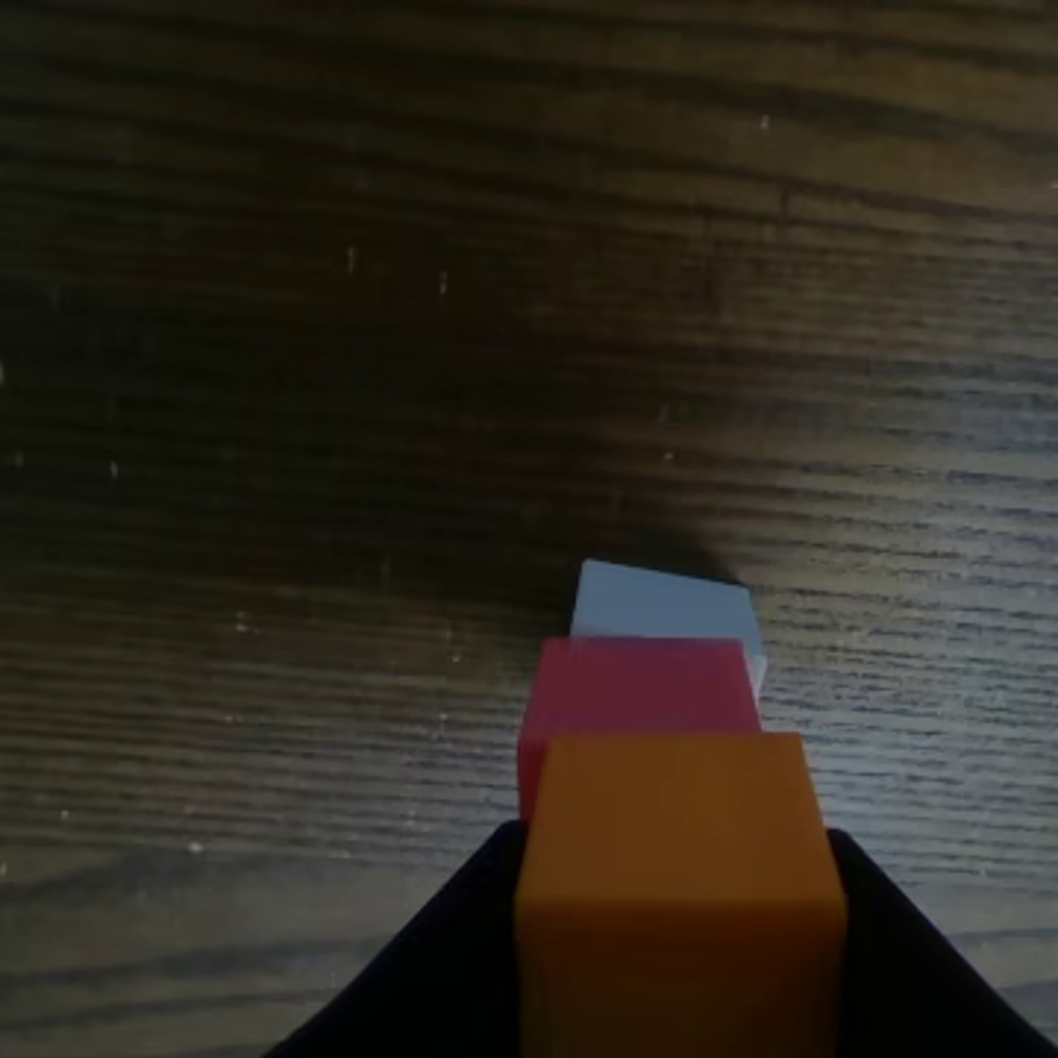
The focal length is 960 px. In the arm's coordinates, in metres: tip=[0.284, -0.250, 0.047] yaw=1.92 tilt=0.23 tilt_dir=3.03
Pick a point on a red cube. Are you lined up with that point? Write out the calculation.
Red cube: at (636, 700)
Going straight down, the gripper lands at: (663, 884)
Gap right in the image ~ -0.003 m
Gap up in the image ~ 0.013 m
Image right, in the arm's axes = (cos(yaw), sin(yaw)) = (cos(1.92), sin(1.92)) = (-0.342, 0.940)
Image up, in the arm's axes = (-sin(yaw), cos(yaw)) = (-0.940, -0.342)
Move = gap right * image right + gap up * image up = -0.003 * (-0.342, 0.940) + 0.013 * (-0.940, -0.342) = (-0.011, -0.007) m
Goal = tip + move = (0.284, -0.250) + (-0.011, -0.007) = (0.273, -0.257) m
Length of the move = sqrt((-0.011)**2 + (-0.007)**2) = 0.013 m
Lined up (within 0.02 m)? 0.013 < 0.02, so yes
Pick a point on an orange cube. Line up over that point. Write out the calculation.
Orange cube: at (680, 880)
Going straight down, the gripper lands at: (663, 884)
Gap right in the image ~ 0.000 m
Gap up in the image ~ 0.013 m
Image right, in the arm's axes = (cos(yaw), sin(yaw)) = (cos(1.92), sin(1.92)) = (-0.342, 0.940)
Image up, in the arm's axes = (-sin(yaw), cos(yaw)) = (-0.940, -0.342)
Move = gap right * image right + gap up * image up = 0.000 * (-0.342, 0.940) + 0.013 * (-0.940, -0.342) = (-0.012, -0.004) m
Goal = tip + move = (0.284, -0.250) + (-0.012, -0.004) = (0.272, -0.254) m
Length of the move = sqrt((-0.012)**2 + (-0.004)**2) = 0.013 m
Lined up before moving (within 0.02 m)? 0.013 < 0.02, so yes
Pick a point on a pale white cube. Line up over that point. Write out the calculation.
Pale white cube: at (668, 606)
Going straight down, the gripper lands at: (663, 884)
Gap right in the image ~ 0.003 m
Gap up in the image ~ 0.013 m
Image right, in the arm's axes = (cos(yaw), sin(yaw)) = (cos(1.92), sin(1.92)) = (-0.342, 0.940)
Image up, in the arm's axes = (-sin(yaw), cos(yaw)) = (-0.940, -0.342)
Move = gap right * image right + gap up * image up = 0.003 * (-0.342, 0.940) + 0.013 * (-0.940, -0.342) = (-0.013, -0.002) m
Goal = tip + move = (0.284, -0.250) + (-0.013, -0.002) = (0.271, -0.252) m
Length of the move = sqrt((-0.013)**2 + (-0.002)**2) = 0.013 m
Lined up before moving (within 0.02 m)? 0.013 < 0.02, so yes
